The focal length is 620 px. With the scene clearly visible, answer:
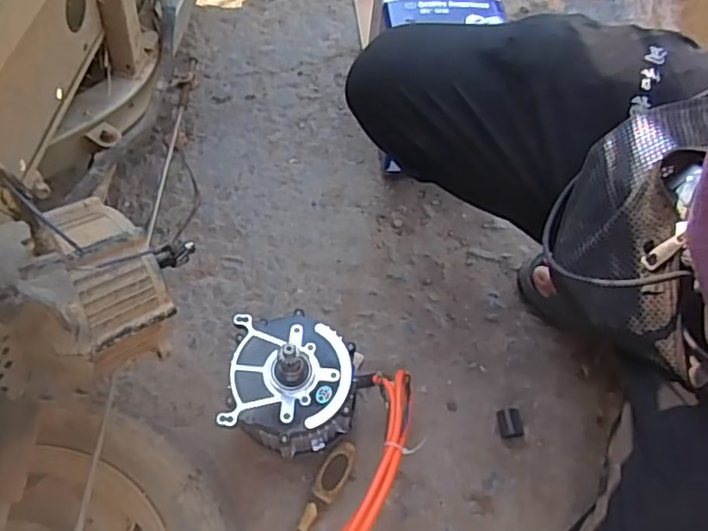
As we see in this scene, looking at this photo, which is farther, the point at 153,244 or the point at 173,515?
the point at 153,244

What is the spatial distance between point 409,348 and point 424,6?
1.495 ft

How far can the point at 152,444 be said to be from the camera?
2.068 ft

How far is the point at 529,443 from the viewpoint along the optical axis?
721 millimetres

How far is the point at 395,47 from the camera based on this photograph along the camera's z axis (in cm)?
58.0

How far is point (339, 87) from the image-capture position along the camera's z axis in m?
0.976

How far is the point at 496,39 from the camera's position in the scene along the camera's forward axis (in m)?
0.546

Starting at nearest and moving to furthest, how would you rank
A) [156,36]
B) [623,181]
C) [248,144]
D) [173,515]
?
[623,181]
[173,515]
[156,36]
[248,144]

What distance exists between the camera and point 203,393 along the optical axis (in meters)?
0.734

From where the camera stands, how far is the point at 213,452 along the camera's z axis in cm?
69.5

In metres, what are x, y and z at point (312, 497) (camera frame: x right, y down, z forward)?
(-0.045, 0.249, 0.659)

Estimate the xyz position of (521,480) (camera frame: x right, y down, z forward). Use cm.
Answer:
(18.9, 24.3, 69.9)

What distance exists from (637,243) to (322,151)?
54.7 cm

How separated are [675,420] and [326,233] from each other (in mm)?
507

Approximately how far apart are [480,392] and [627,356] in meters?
0.283

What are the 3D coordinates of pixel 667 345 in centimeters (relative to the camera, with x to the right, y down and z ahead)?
(22.8, 5.8, 45.2)

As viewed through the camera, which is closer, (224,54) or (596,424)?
(596,424)

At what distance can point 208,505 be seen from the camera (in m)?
0.608

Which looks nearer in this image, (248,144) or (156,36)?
(156,36)

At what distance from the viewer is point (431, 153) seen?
58.9 centimetres

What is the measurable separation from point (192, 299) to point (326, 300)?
172 mm

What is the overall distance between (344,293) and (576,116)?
0.378 meters

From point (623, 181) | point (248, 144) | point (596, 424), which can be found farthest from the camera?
point (248, 144)
